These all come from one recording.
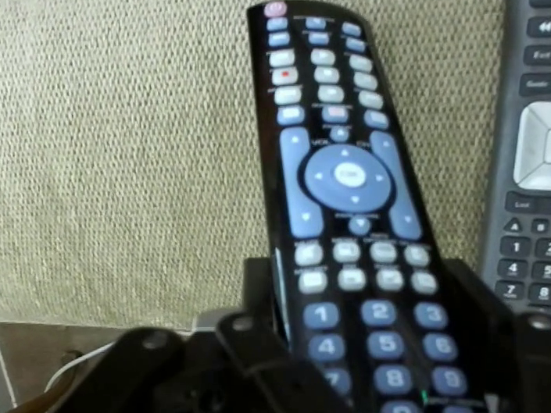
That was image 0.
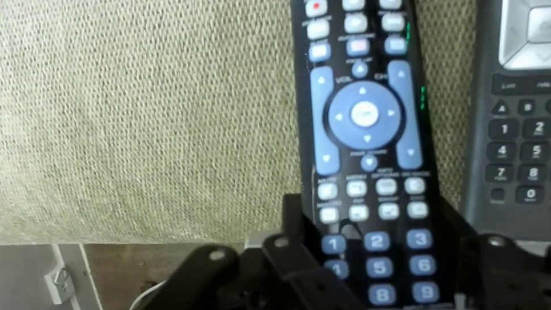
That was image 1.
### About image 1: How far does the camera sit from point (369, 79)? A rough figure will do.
About 15 cm

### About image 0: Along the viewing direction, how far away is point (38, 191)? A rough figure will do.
About 30 cm

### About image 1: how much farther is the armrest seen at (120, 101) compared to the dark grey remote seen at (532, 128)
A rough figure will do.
About 7 cm

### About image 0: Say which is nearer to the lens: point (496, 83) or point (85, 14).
Point (496, 83)

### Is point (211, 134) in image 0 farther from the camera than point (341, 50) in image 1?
Yes

